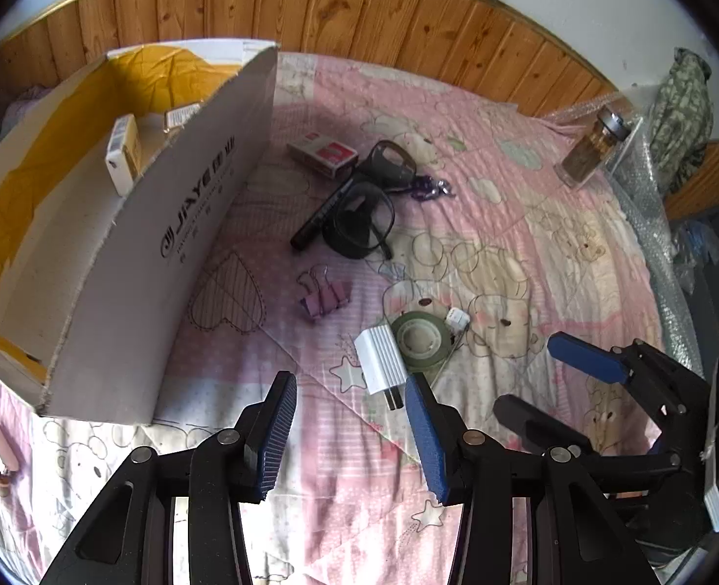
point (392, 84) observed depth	42.8 cm
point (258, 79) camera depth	18.7 cm
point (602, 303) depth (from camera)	32.6 cm
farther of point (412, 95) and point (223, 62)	point (412, 95)
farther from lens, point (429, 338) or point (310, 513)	point (429, 338)
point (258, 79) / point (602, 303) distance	48.1 cm
